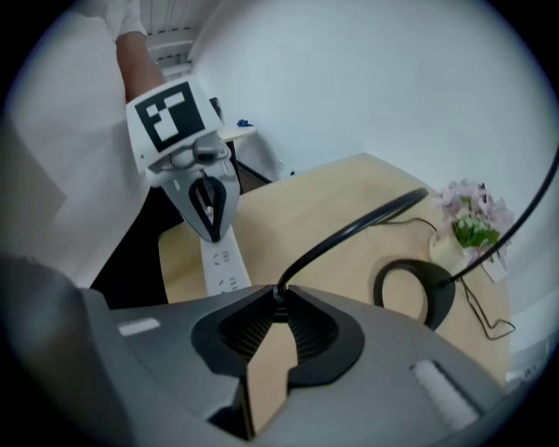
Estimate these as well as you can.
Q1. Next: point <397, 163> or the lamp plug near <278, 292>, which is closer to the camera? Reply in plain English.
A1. Closer: the lamp plug near <278, 292>

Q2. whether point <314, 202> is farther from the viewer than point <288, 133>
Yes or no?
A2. no

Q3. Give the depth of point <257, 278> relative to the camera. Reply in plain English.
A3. 187 millimetres.

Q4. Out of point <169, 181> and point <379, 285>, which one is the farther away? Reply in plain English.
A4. I think point <379, 285>.

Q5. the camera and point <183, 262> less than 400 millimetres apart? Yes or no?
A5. yes

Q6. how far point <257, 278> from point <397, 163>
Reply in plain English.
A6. It's about 864 millimetres.

